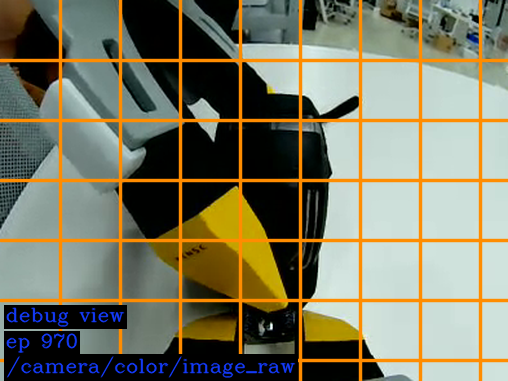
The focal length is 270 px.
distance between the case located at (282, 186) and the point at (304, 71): 302 mm
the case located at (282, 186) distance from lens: 89 mm
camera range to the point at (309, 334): 86 mm
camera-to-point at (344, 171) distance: 205 mm
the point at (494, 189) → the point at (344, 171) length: 164 mm
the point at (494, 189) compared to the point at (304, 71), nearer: the point at (494, 189)
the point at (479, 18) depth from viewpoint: 2813 mm
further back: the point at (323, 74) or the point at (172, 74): the point at (323, 74)
